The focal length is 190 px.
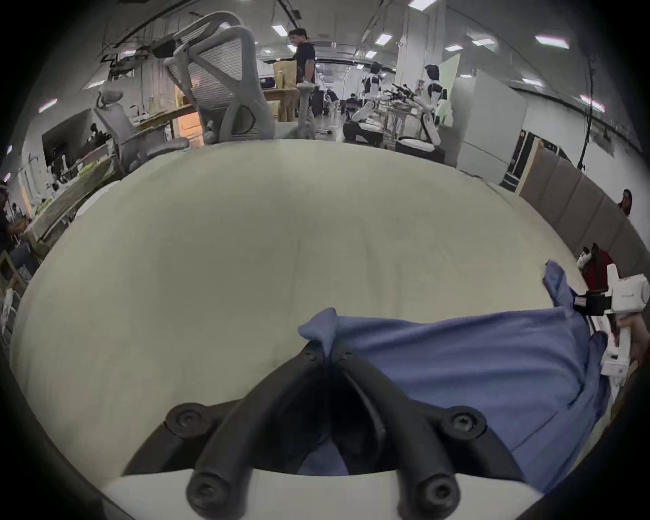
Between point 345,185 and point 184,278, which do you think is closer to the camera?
point 184,278

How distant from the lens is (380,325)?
0.13 m

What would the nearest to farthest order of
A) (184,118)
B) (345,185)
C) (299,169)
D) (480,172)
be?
(345,185) < (299,169) < (480,172) < (184,118)

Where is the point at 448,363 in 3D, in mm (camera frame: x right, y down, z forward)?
(96, 81, 118)

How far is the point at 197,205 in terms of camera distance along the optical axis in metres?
0.28

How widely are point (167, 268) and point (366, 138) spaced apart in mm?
3455

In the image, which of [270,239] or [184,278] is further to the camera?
[270,239]

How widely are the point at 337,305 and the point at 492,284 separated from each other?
0.742 ft

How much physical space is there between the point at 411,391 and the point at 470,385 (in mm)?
55

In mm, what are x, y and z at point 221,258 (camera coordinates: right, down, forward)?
(-117, -2, 196)

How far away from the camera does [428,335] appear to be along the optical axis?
129mm

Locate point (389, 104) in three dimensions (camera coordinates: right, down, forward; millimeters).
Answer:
(1066, -2629, 2443)

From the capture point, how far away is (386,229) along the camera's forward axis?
260 mm

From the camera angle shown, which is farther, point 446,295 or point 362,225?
point 362,225

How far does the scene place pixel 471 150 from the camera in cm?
197.3

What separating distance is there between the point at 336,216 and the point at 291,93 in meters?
1.49

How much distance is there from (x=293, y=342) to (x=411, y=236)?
8.29 inches

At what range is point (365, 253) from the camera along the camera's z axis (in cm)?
22.1

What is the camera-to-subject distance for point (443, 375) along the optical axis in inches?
4.36

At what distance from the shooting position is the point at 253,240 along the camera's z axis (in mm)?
220

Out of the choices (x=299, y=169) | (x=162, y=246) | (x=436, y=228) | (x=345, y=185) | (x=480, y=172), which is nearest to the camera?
(x=162, y=246)

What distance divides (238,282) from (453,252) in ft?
0.92

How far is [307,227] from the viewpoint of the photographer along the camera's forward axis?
247 mm
